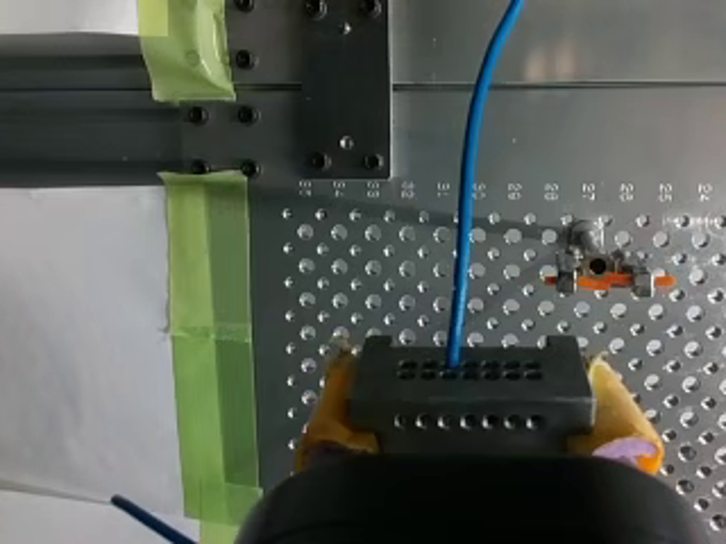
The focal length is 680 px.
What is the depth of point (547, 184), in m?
0.372
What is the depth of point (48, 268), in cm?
41.8
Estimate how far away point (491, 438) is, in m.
0.116
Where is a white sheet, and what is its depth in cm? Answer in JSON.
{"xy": [66, 341], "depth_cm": 42.5}
